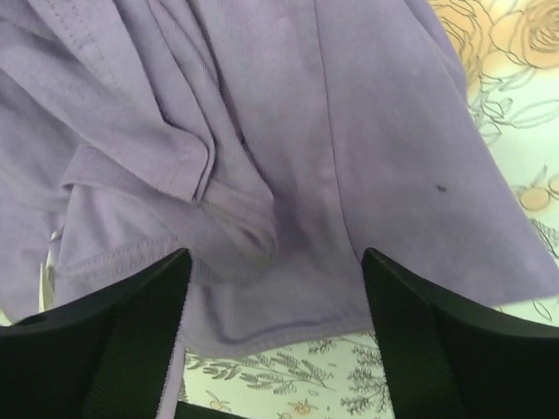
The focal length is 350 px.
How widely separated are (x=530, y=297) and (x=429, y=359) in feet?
0.296

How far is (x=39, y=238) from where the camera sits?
220 mm

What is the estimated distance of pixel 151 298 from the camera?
10.4cm

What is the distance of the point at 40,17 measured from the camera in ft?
0.412

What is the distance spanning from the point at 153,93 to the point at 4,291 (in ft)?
0.586

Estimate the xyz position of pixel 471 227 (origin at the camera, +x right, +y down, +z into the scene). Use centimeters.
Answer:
(7.6, 0.7, 13.9)

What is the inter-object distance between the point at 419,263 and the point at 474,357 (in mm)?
99

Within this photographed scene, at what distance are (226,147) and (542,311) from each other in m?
0.167

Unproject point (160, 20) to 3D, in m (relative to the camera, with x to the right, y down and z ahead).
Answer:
(-0.046, -0.073, 0.135)

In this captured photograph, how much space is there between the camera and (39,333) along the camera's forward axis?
60mm

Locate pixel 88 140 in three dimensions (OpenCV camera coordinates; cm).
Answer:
(-8.6, -3.1, 15.8)

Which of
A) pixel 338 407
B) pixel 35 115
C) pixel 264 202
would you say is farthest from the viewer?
pixel 338 407

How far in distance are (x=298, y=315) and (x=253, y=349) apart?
0.031m

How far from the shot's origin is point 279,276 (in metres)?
0.186

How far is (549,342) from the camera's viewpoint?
0.152ft

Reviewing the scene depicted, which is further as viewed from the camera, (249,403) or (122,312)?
(249,403)

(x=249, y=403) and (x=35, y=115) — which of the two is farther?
(x=249, y=403)

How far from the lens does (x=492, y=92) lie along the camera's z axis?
144 mm

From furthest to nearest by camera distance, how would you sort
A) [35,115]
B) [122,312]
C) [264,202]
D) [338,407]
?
[338,407], [35,115], [264,202], [122,312]

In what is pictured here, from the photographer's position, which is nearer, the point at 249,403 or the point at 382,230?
the point at 382,230

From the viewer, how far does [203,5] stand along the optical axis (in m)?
0.134

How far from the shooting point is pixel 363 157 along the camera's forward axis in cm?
14.6

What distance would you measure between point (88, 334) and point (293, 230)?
0.115m
